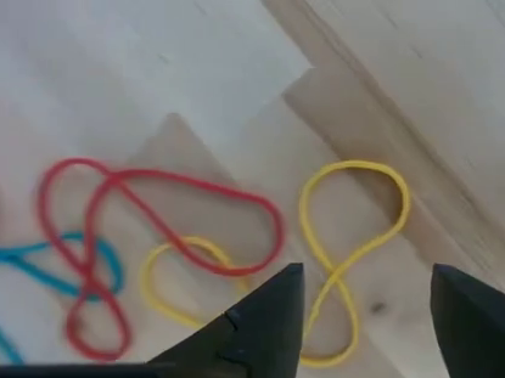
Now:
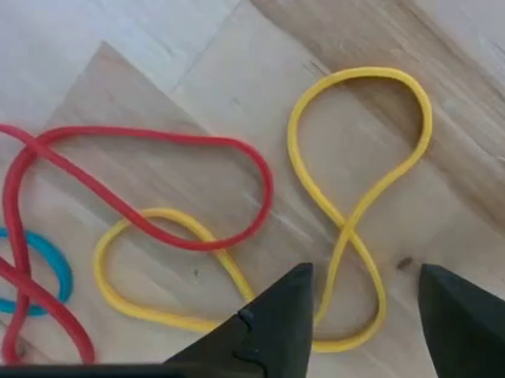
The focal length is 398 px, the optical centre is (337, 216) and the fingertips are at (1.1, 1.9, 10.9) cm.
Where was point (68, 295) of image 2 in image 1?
[118, 290]
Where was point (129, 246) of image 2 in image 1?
[172, 262]
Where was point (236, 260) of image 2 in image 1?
[249, 286]
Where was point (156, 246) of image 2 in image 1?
[190, 265]
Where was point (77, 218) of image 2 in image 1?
[135, 235]
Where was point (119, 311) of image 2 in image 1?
[154, 309]
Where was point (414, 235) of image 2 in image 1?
[385, 288]
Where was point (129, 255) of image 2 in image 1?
[170, 270]
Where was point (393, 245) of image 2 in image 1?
[369, 292]
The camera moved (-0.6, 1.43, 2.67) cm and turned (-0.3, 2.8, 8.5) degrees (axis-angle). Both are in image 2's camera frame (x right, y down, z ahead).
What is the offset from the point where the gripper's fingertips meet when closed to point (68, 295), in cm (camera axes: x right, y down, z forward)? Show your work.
In image 1: (118, 290)
Lens distortion: small
Without the rotation = (118, 290) rotated by (0.3, -2.8, -8.5) degrees = (106, 324)
Parallax in x = 106 − 68 = 38 px
Pixels from centre = 106 − 337 = -231 px
Depth = (focal length × move right − pixels from centre × move ahead) ÷ parallax = (398 × (-0.6) − (-231) × 2.67) ÷ 38 = (-238.8 − (-616.77)) ÷ 38 = 377.97 ÷ 38 = 9.9 cm
Right of the camera = (x − centre x) × depth ÷ focal length = (68 − 337) × 9.9 ÷ 398 = -6.7 cm
Down from the camera = (y − centre y) × depth ÷ focal length = (295 − 216) × 9.9 ÷ 398 = 2.0 cm
From the fingertips = (right, down, depth) − fingertips = (-6.7, 2.0, 9.9) − (1.1, 1.9, 10.9) = (-7.8, 0.1, -1.0) cm
Between the fingers? no
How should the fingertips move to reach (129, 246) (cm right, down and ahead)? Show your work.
In image 1: (172, 262)
Lens distortion: small
Without the rotation = (172, 262) rotated by (0.3, -2.8, -8.5) degrees = (158, 287)
Parallax in y = 287 − 246 = 41 px
Pixels from centre = 287 − 216 = 71 px
Depth = (focal length × move down − pixels from centre × move ahead) ÷ parallax = (398 × 1.43 − 71 × 2.67) ÷ 41 = (569.14 − 189.57) ÷ 41 = 379.57 ÷ 41 = 9.3 cm
Right of the camera = (x − centre x) × depth ÷ focal length = (129 − 337) × 9.3 ÷ 398 = -4.9 cm
Down from the camera = (y − centre y) × depth ÷ focal length = (246 − 216) × 9.3 ÷ 398 = 0.7 cm
From the fingertips = (right, down, depth) − fingertips = (-4.9, 0.7, 9.3) − (1.1, 1.9, 10.9) = (-6.0, -1.2, -1.6) cm
Between the fingers? no
